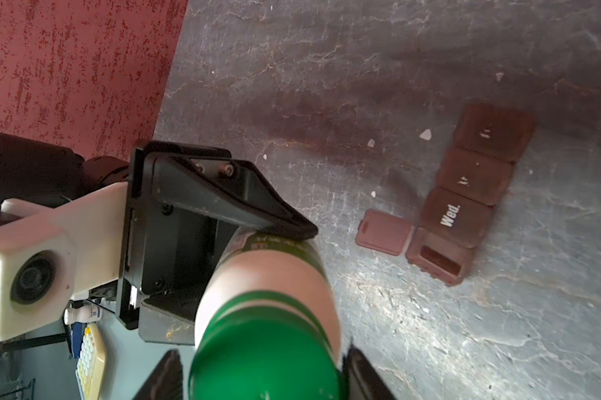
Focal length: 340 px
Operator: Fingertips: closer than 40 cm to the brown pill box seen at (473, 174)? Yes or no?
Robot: Yes
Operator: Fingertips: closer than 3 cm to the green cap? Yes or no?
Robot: Yes
